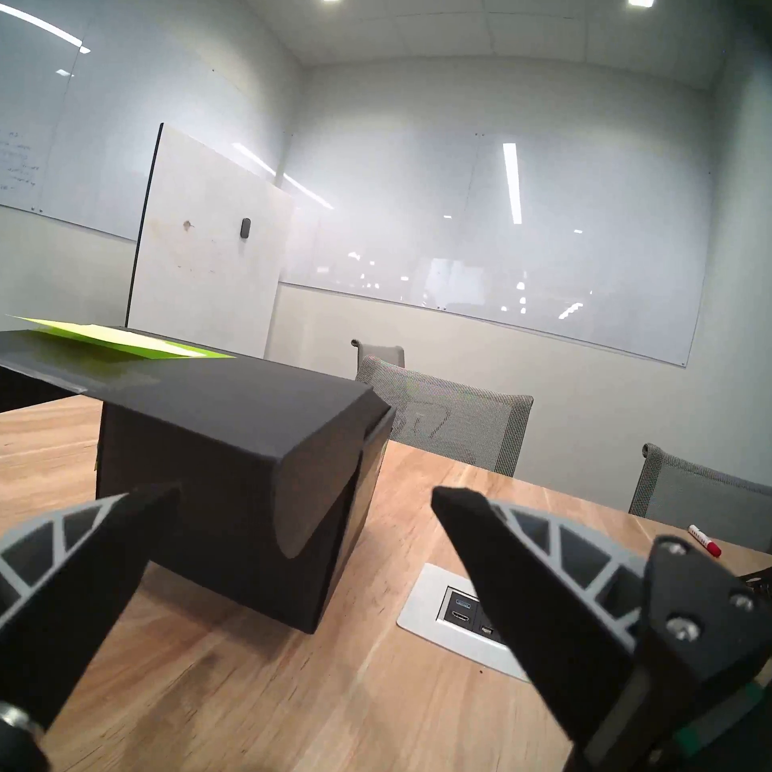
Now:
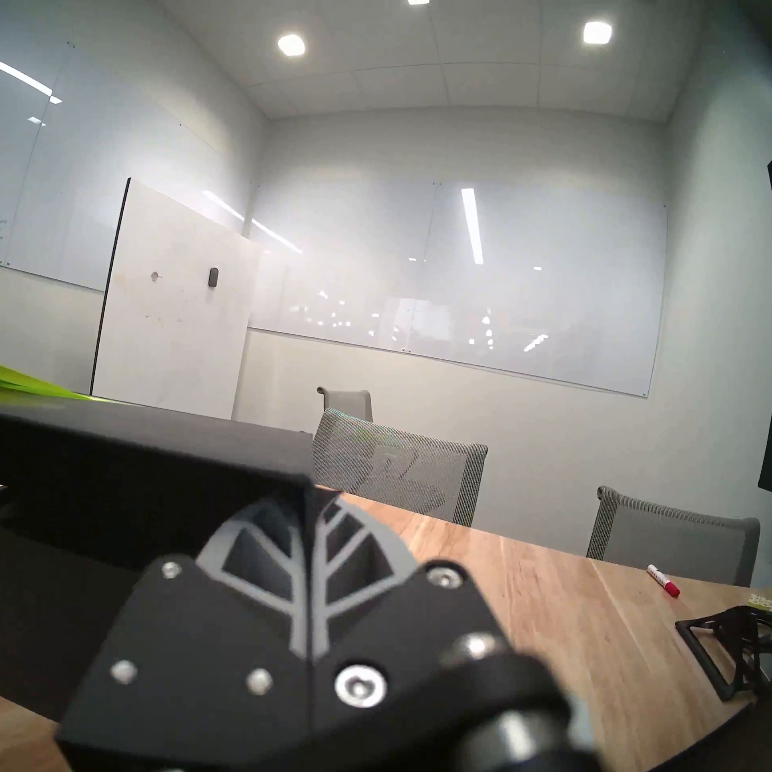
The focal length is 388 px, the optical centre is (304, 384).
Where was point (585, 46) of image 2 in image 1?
[630, 7]
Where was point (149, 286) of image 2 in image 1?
[181, 235]
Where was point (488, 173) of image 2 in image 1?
[531, 129]
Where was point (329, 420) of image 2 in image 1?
[368, 368]
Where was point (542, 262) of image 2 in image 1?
[586, 222]
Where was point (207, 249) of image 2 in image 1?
[239, 198]
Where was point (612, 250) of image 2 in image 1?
[657, 214]
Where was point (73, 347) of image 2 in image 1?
[106, 297]
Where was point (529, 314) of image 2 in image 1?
[571, 275]
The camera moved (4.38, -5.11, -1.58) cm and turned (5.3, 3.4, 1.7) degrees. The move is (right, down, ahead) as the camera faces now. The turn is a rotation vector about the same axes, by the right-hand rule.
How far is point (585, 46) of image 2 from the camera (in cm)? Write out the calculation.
Match in image 1: (630, 7)
Lens distortion: too large to triangulate
Depth by eye ≈ 159.2 cm
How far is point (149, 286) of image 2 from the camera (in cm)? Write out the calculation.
Match in image 1: (181, 235)
Lens distortion: small
Corrected for the turn = (181, 235) rotated by (-5.3, -3.4, -1.7) degrees = (155, 276)
Shift in y = 276 - 286 = -10 px
Pixels from centre = 276 - 384 = -108 px
Depth = (focal length * move down - pixels from centre * move ahead) / shift = (388 * (-5.11) - (-108) * (-1.58)) / (-10) = (-1982.68 - 170.64) / (-10) = -2153.32 / (-10) = 215.3 cm
